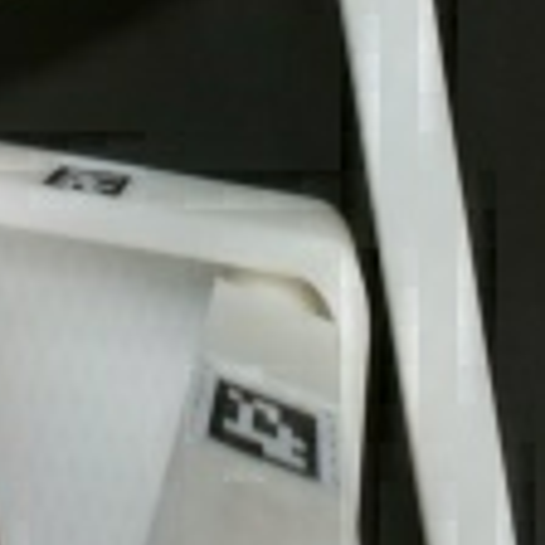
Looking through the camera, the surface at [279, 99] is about 22 centimeters away.
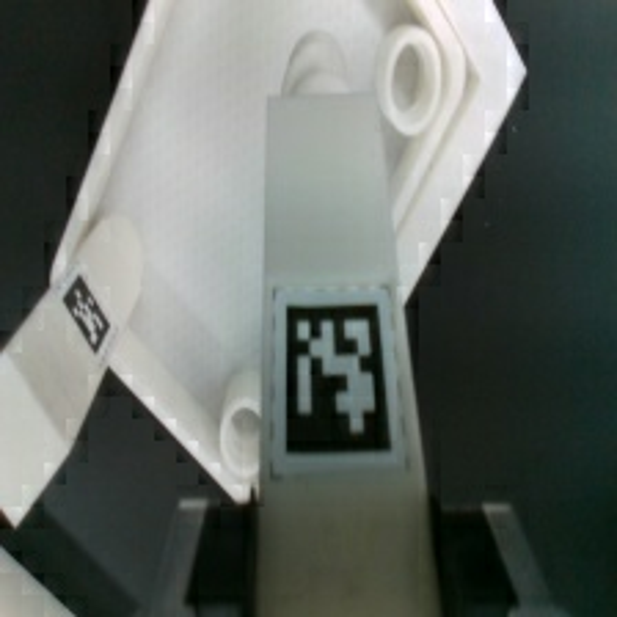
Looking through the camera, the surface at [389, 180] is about 29 centimeters away.
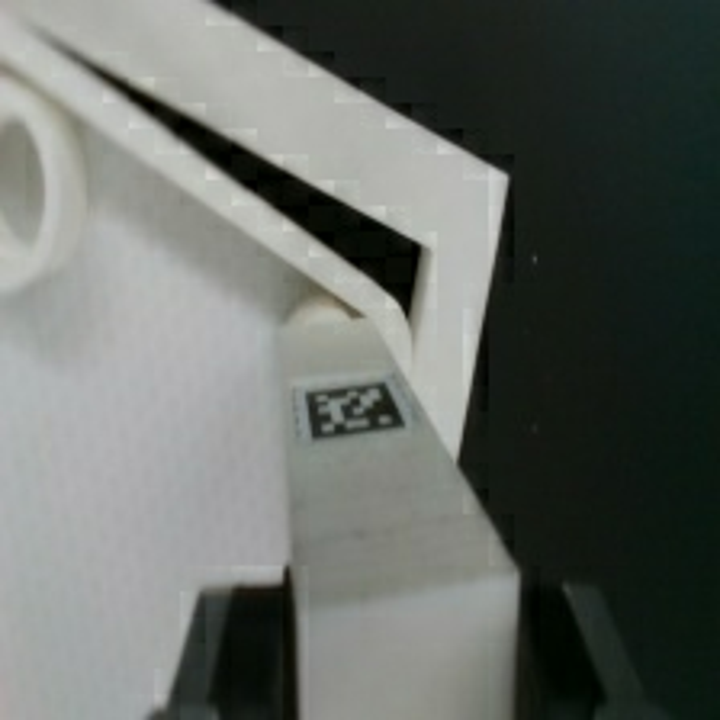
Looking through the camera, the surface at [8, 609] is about 20 centimeters away.
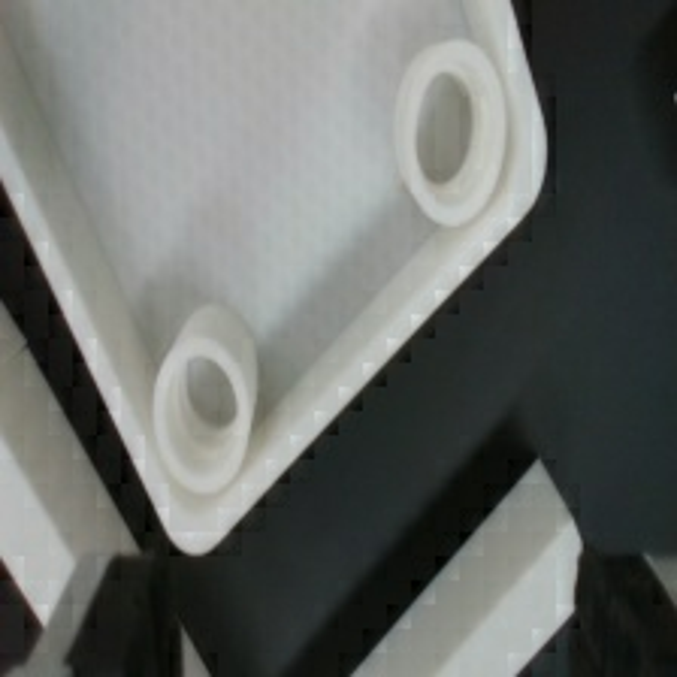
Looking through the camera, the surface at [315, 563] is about 21 centimeters away.
